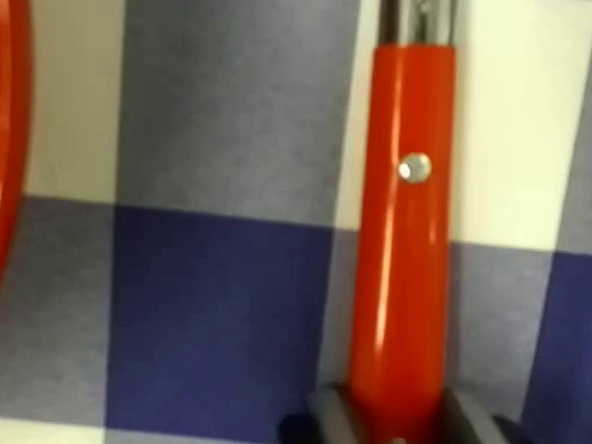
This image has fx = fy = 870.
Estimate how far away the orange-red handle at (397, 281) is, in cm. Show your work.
True span ≈ 1.6 cm
Edge pixels: (356, 278), (448, 285)
Apparent span = sqrt((448 - 356)^2 + (285 - 278)^2) = 92 px
Depth = focal length * true span / apparent span = 870 * 1.6 / 92 = 15.1 cm
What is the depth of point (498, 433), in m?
0.15
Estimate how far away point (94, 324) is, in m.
0.17
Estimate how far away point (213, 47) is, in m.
0.15
